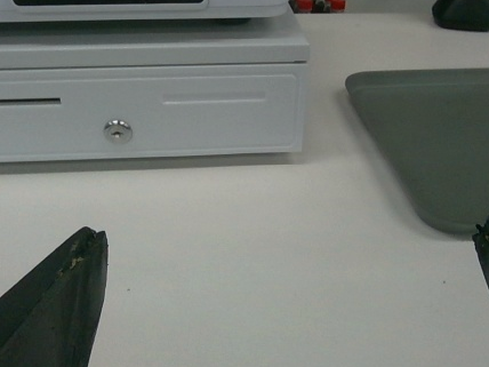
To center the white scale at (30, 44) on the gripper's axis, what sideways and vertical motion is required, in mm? Left 169 millimeters / down 50 millimeters.
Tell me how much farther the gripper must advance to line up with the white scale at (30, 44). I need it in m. 0.261 meters.
